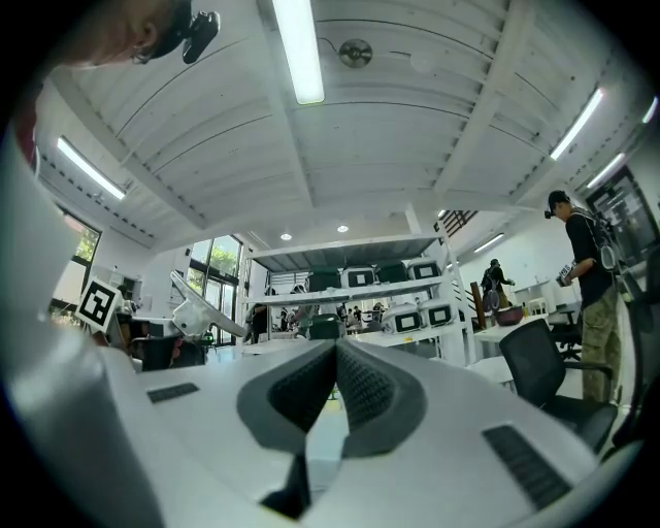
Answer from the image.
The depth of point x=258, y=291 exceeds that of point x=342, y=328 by 4.55 m.
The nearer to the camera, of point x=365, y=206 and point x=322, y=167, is point x=322, y=167.
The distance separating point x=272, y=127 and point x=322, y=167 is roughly 0.73 m.
